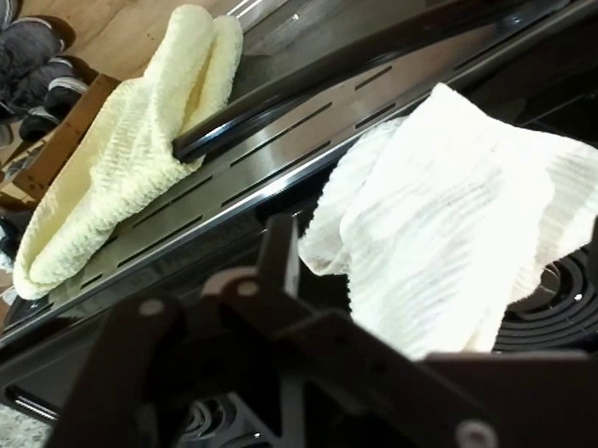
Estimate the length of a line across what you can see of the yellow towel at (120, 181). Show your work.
True size ≈ 41.7 cm
Opposite edges: (50, 289), (228, 17)
Size in the image = √((228 - 50)² + (289 - 17)²) = 325 px
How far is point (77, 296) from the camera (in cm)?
54.5
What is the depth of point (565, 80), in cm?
33.4
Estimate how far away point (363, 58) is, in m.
0.407
